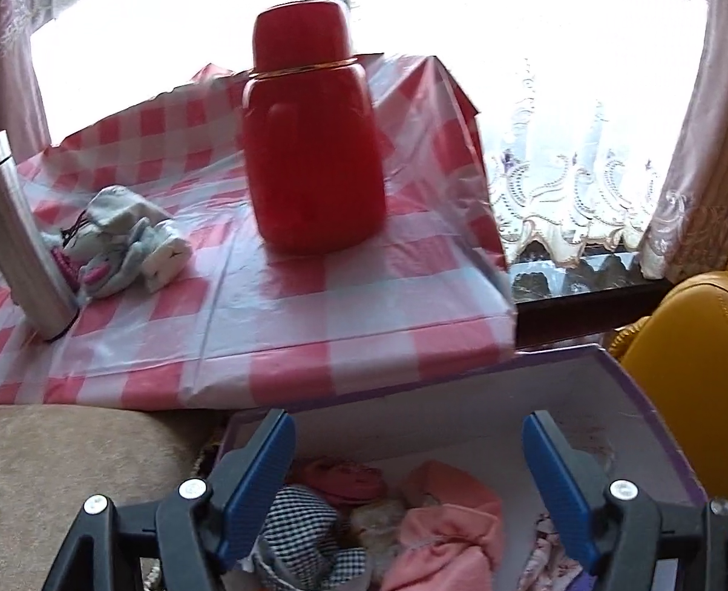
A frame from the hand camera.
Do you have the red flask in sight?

Yes.

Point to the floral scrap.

x=543, y=570

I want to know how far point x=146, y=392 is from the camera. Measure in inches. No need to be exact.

9 in.

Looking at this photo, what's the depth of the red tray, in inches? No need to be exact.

Not in the image.

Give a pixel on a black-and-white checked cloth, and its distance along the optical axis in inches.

x=307, y=551, 7 in

